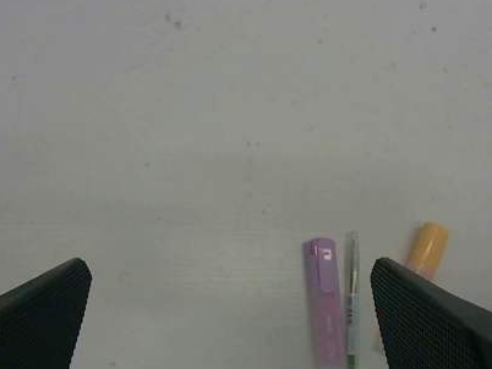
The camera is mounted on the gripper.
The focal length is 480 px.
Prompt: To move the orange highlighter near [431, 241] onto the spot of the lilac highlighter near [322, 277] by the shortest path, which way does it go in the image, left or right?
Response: left

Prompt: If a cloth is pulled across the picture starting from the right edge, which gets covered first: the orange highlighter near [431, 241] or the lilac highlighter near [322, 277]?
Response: the orange highlighter

